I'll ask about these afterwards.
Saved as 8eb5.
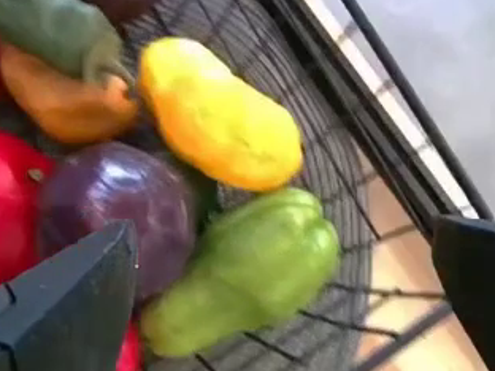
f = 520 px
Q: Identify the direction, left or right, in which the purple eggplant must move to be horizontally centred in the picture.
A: right
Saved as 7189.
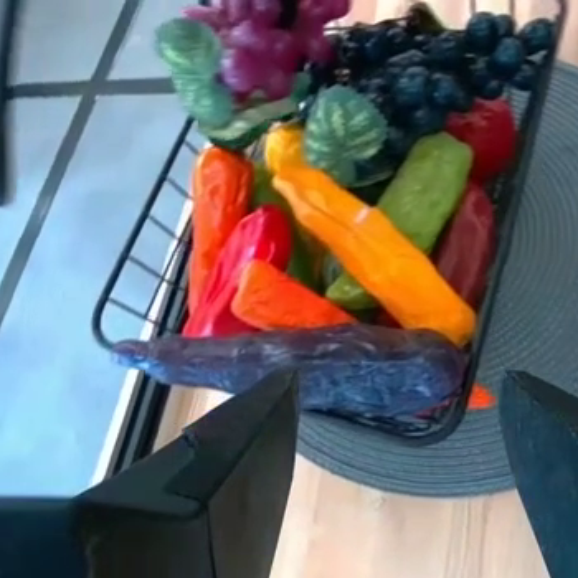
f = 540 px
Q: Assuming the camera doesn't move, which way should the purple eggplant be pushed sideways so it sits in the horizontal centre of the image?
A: left
